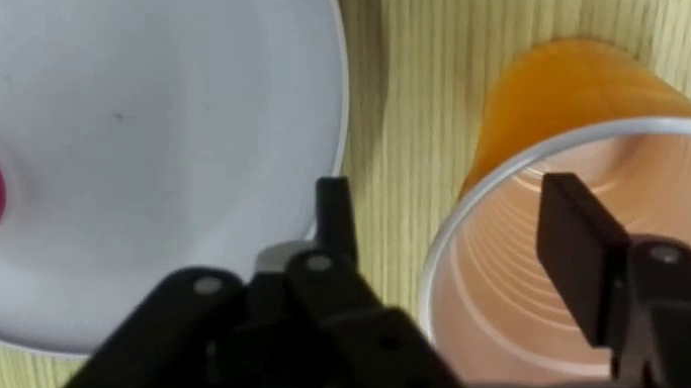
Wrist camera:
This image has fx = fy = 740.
**Question:** Could you estimate how far the spot at 296,17 is from the camera, in centimetres? Number only.
**Answer:** 25.8

**Question:** Distance from camera: which is greater, the spot at 642,331 or the spot at 685,124?
**Answer:** spot at 685,124

**Question:** please estimate depth for the spot at 296,226
Report lengths in centimetres. Number only.
**Answer:** 29.1

**Question:** Say the depth of the spot at 90,202. Report lengths in centimetres. Number only.
**Answer:** 30.7

**Question:** does the spot at 93,217 sit further than 70 centimetres away from the lens
**Answer:** no

**Question:** the depth at the spot at 40,136, in centimetres? Number only.
**Answer:** 29.8

